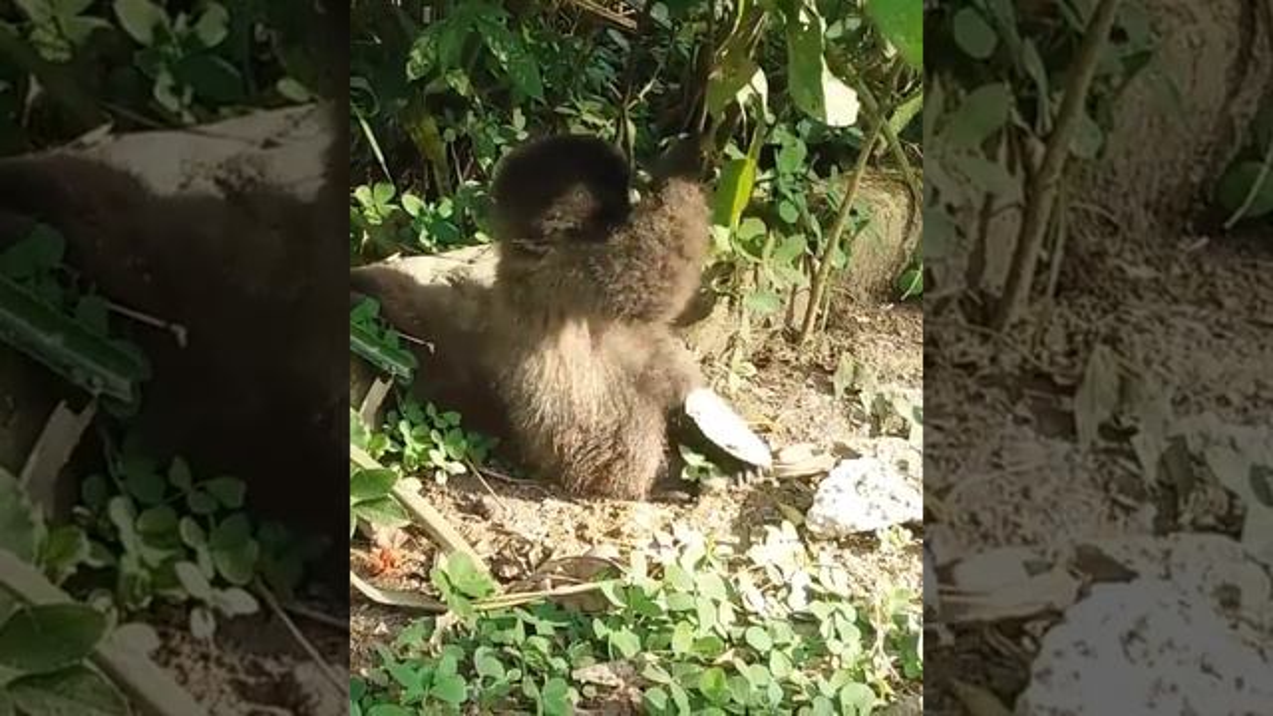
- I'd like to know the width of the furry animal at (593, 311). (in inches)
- About 9.9 inches, judging by the image.
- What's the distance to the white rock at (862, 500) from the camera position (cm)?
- About 323.5 centimeters from the camera.
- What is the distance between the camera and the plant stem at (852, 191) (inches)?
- The depth is 130.7 inches.
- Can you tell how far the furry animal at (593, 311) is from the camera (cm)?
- It's about 338.5 centimeters away.
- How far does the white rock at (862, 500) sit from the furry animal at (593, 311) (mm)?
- They're about 437 millimeters apart.
